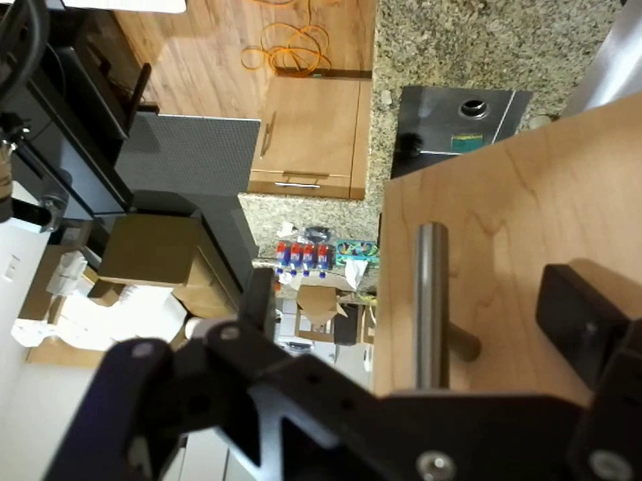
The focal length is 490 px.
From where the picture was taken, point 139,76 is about 3166 mm away.
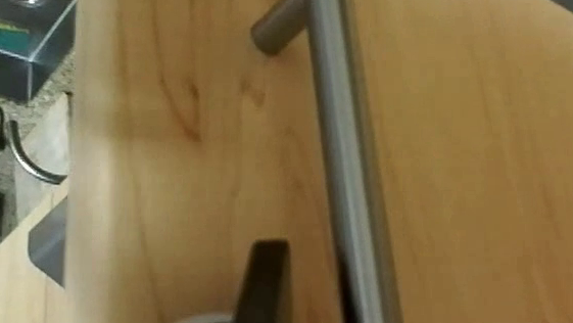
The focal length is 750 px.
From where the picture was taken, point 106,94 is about 160 mm away.
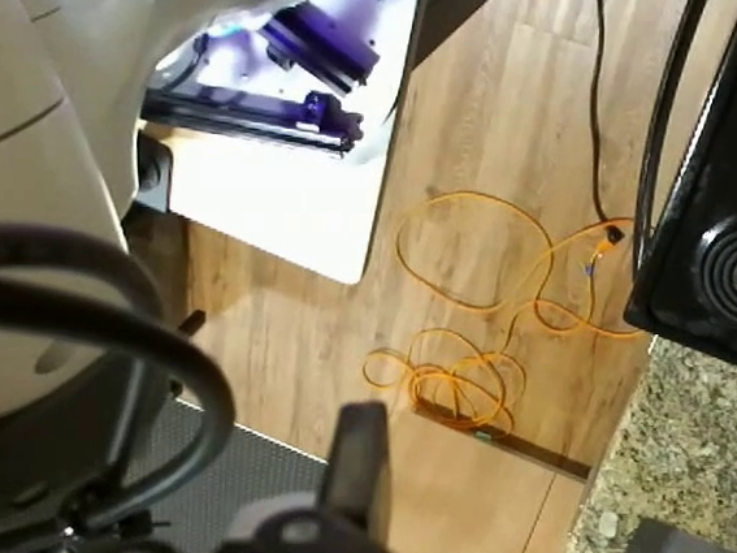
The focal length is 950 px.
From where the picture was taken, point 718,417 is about 1512 mm away.
